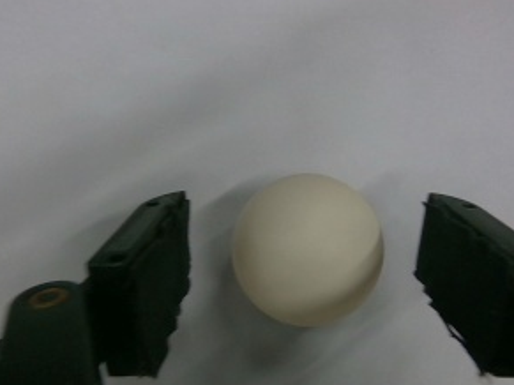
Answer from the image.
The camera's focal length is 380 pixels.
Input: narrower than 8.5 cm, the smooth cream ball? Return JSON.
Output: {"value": true}
